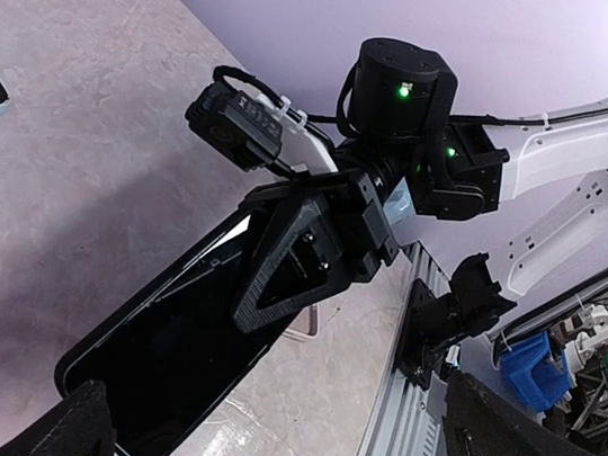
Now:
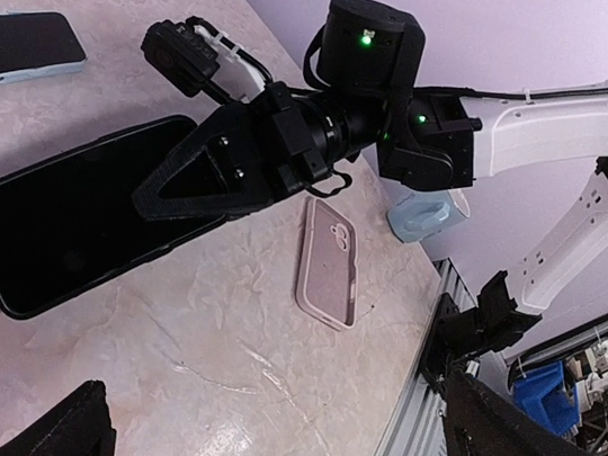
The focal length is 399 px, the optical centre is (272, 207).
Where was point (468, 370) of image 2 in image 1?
[450, 358]
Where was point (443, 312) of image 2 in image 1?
[416, 300]
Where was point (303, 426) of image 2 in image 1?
[274, 446]
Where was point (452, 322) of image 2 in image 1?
[426, 310]
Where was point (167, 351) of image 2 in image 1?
hidden
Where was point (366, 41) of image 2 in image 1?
moved
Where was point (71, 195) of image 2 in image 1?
moved
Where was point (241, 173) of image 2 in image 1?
moved
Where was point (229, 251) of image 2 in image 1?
hidden
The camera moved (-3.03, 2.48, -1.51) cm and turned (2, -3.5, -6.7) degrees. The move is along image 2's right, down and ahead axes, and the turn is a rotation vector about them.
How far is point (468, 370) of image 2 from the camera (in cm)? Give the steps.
Match in image 1: (450, 358)
Lens distortion: too large to triangulate
Depth ~ 53.6 cm
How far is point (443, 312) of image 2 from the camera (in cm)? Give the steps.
Match in image 1: (416, 300)
Lens distortion: too large to triangulate
Depth ~ 56.1 cm
